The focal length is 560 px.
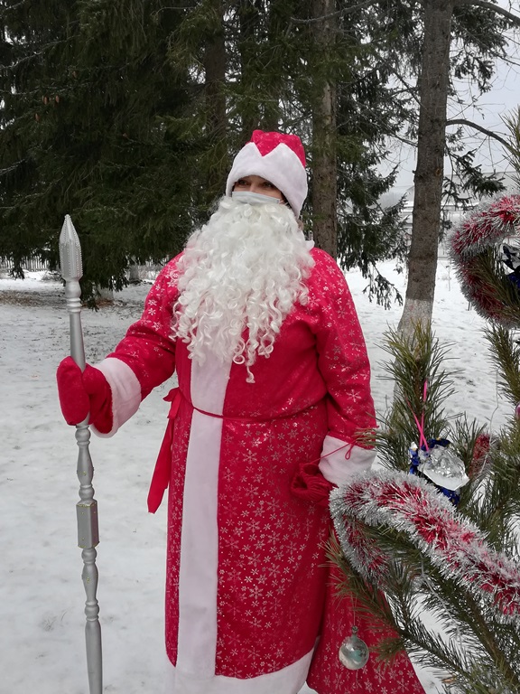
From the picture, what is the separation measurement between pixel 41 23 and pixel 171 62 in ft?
10.7

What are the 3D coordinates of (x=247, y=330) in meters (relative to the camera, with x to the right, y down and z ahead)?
(-0.04, -0.05, 1.77)

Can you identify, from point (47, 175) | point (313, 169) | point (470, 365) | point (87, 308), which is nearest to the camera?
point (313, 169)

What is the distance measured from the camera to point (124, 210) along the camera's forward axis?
18.3 ft

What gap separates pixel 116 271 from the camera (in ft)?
22.9

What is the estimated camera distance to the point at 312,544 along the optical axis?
190 centimetres

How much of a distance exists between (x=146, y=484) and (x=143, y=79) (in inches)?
180

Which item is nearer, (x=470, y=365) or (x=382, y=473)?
(x=382, y=473)

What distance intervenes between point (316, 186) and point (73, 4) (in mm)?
3373

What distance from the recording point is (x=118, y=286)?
9008 mm

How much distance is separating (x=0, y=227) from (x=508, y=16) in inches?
257

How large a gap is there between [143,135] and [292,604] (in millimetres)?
5804

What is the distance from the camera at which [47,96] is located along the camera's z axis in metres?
6.25

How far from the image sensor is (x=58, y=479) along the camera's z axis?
14.1ft

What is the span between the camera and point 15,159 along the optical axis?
7641 millimetres

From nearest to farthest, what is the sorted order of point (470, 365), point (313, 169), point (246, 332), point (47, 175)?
point (246, 332) < point (313, 169) < point (47, 175) < point (470, 365)

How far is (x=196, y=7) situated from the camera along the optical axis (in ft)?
16.3

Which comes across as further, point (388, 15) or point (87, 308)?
point (87, 308)

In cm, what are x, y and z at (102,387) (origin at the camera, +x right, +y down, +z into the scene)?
(-51, 13, 181)

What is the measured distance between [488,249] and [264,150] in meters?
1.02

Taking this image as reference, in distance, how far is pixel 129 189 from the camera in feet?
19.4

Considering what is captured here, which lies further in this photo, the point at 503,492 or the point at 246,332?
the point at 246,332

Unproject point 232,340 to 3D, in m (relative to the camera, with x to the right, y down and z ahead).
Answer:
(-0.09, -0.02, 1.74)
